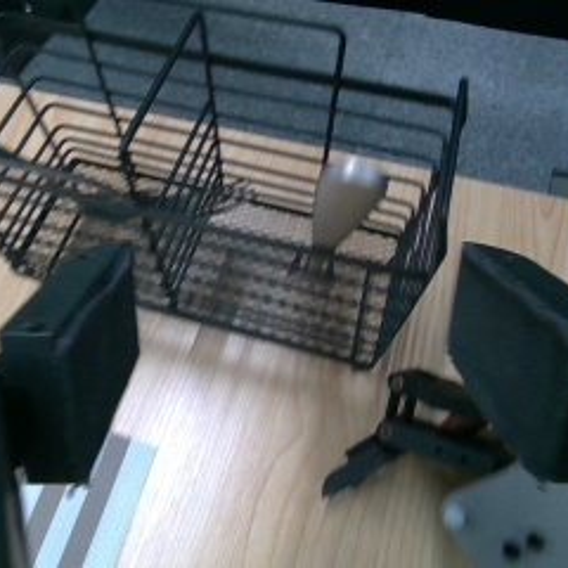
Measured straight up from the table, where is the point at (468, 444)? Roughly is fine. about 6cm
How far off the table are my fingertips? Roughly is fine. about 17cm
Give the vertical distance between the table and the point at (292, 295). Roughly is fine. about 0cm
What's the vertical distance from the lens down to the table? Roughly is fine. about 27cm
